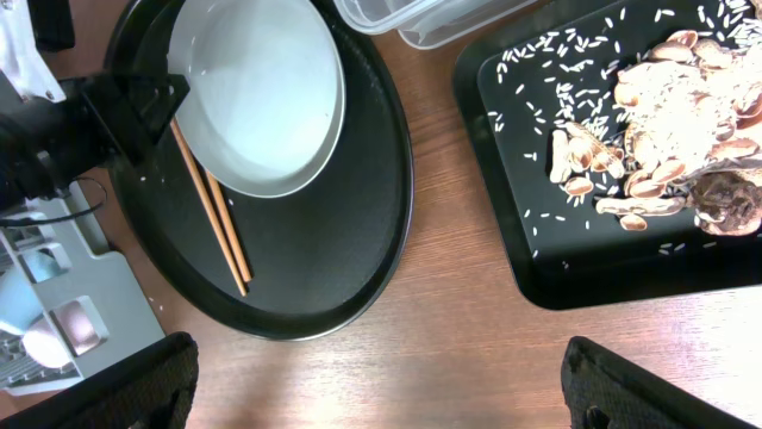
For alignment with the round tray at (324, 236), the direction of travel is left.
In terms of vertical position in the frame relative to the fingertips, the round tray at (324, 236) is further up.
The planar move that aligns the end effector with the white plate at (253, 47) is 112 millimetres left and 64 millimetres up.
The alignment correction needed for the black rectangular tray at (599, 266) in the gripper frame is 160 millimetres right and 79 millimetres down.
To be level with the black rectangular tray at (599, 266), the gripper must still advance 167 millimetres.
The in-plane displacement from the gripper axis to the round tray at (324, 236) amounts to 52 millimetres left and 101 millimetres down.
